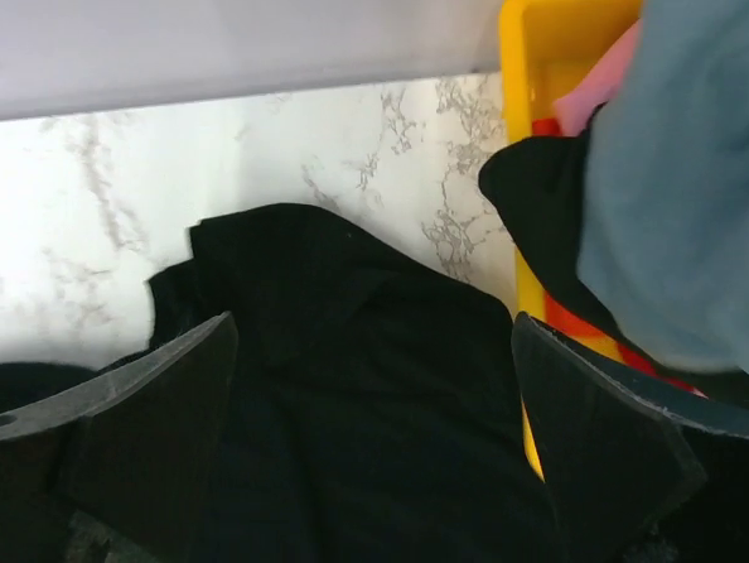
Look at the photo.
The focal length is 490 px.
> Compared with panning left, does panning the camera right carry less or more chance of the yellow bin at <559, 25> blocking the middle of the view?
more
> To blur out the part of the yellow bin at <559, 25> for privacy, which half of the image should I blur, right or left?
right
